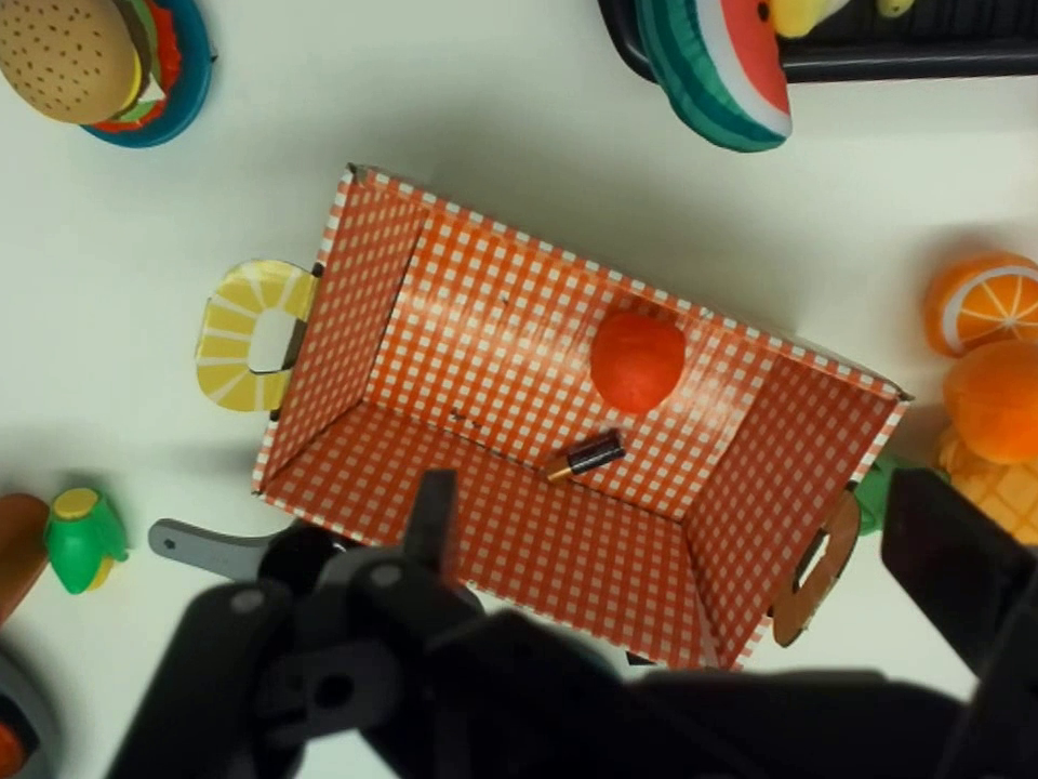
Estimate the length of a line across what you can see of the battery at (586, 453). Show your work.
Actual size ~ 5.1 cm
Endpoints: (544, 471), (622, 440)
Size in pixels = sqrt((622 - 544)**2 + (471 - 440)**2) = 84 px
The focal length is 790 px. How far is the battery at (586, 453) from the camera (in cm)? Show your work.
Distance from the camera = focal length * actual size / size in pixels = 790 * 5.1 / 84 = 48.0 cm
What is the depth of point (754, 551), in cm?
41.5
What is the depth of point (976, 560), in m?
0.13
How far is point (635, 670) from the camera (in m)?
0.55
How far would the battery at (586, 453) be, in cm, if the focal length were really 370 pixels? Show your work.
Distance from the camera = focal length * actual size / size in pixels = 370 * 5.1 / 84 = 22.5 cm
